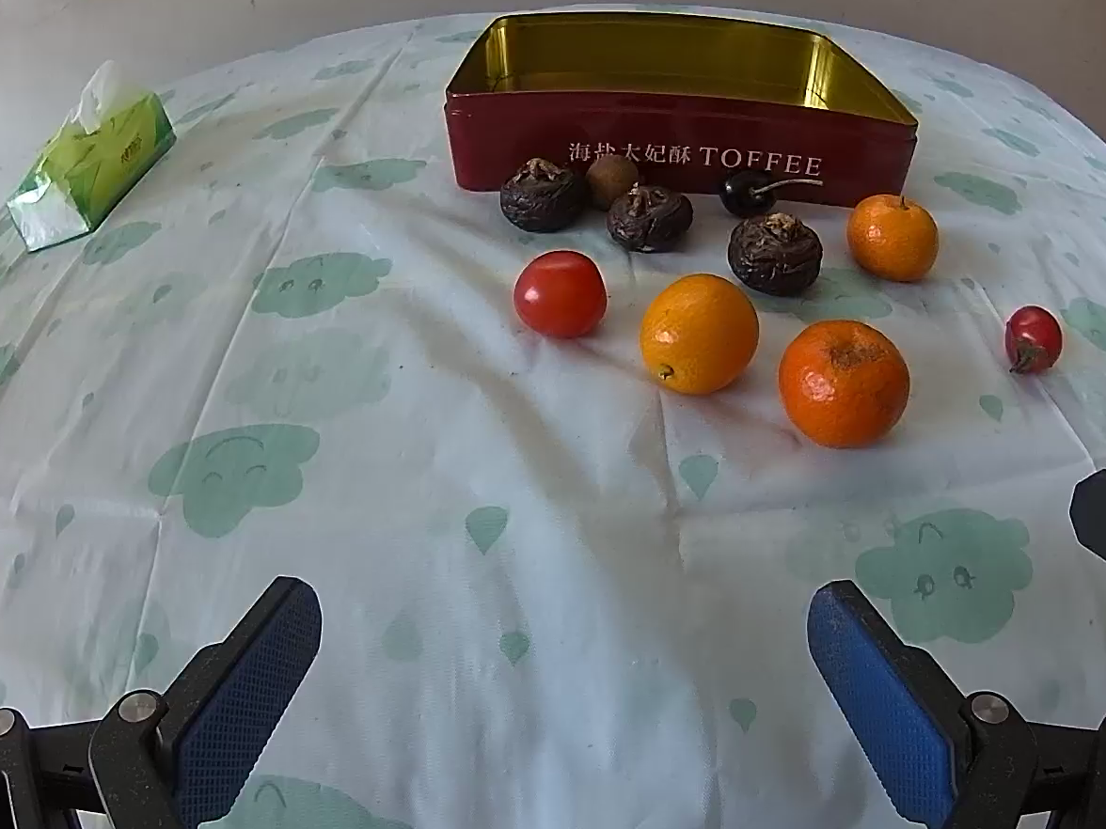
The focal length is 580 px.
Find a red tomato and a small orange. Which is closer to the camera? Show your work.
Red tomato: pixel (558, 292), depth ≈ 18.7 cm
Small orange: pixel (699, 331), depth ≈ 16.7 cm
Depths: 16.7 < 18.7
Closer: small orange
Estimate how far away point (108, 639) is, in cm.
13.4
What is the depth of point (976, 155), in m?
0.315
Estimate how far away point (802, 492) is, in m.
0.162
